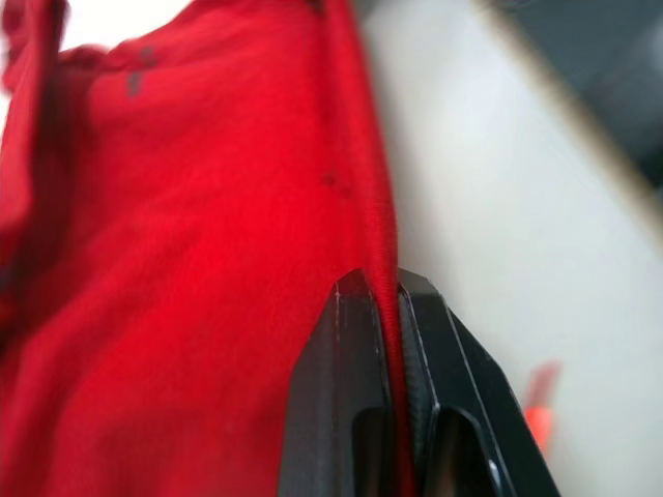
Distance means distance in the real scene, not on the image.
| distance between the spot at pixel (228, 211) and the spot at pixel (413, 317) | 8.0 cm |
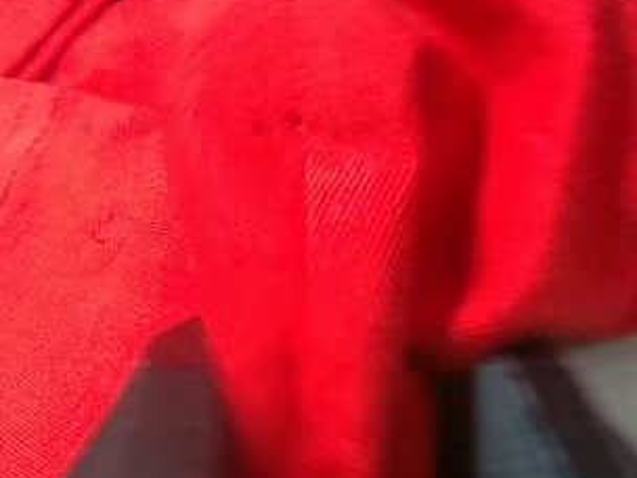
| distance between the spot at pixel (520, 3) and the spot at pixel (237, 275) | 4.0 cm |
